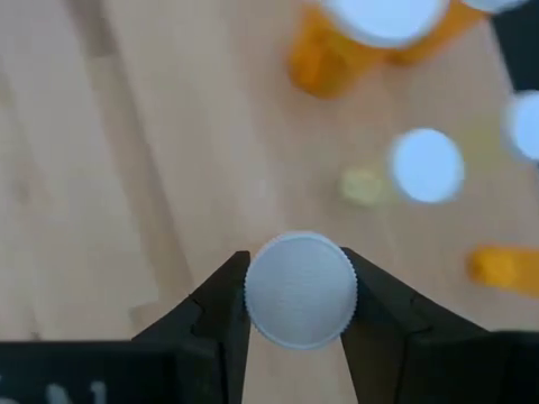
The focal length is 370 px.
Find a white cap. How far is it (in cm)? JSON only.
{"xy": [301, 284], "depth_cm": 8.6}
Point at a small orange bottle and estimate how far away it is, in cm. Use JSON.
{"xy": [354, 29], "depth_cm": 11.9}
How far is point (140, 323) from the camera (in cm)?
21.1
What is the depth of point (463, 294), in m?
0.192
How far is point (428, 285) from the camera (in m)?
0.190
